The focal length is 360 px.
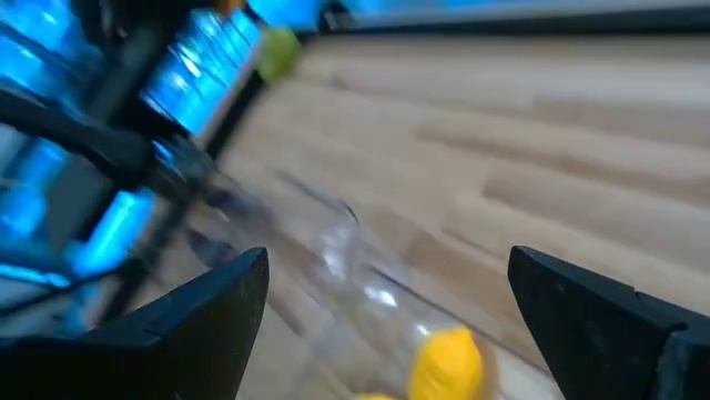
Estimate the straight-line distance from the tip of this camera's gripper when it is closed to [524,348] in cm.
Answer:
22.2

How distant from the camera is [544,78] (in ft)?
1.176

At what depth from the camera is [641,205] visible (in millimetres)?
269

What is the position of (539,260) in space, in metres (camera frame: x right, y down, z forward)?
(0.046, 0.015, 0.093)

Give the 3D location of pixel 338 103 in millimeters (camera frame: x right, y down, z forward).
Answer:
(-36, -146, 542)

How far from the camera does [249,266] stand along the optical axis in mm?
92

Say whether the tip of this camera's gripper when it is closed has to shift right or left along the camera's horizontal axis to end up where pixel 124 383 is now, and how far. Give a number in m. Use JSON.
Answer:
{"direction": "left", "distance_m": 0.044}

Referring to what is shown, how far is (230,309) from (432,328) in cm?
27.4

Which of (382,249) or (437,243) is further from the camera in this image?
(382,249)

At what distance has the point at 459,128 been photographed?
1.294ft

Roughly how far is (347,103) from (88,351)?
1.677 ft

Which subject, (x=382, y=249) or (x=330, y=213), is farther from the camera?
(x=330, y=213)

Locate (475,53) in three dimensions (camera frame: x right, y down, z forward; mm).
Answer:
(133, -174, 424)

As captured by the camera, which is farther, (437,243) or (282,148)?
(282,148)

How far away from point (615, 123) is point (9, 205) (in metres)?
2.673

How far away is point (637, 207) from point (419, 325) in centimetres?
19.9

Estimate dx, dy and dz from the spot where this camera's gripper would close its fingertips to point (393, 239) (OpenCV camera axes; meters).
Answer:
(0.022, 0.022, 0.278)

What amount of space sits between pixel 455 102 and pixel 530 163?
0.122 m

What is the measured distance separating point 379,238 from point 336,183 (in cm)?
11.3

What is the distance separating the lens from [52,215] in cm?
97.9

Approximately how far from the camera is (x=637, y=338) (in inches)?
2.52

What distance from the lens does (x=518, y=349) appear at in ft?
0.910

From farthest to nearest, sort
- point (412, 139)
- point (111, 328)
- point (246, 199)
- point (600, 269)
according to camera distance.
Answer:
point (246, 199)
point (412, 139)
point (600, 269)
point (111, 328)

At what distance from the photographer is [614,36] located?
0.332m

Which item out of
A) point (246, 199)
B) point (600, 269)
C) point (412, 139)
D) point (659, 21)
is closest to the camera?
point (600, 269)

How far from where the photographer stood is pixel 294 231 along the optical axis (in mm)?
483

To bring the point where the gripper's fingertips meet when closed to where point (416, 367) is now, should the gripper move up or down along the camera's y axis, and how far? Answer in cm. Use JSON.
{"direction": "down", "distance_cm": 10.7}
